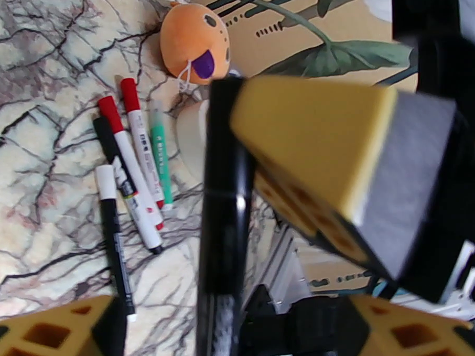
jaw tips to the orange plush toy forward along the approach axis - 376mm
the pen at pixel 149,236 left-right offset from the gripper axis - Left 67mm
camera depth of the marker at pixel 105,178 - 300mm
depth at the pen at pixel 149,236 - 328mm
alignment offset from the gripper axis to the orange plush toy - Left 27mm; up 8mm
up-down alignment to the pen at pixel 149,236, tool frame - Down 149mm
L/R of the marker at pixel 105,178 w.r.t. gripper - Left
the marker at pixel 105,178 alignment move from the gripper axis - Left 100mm; down 84mm
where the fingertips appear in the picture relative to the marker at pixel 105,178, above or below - Below
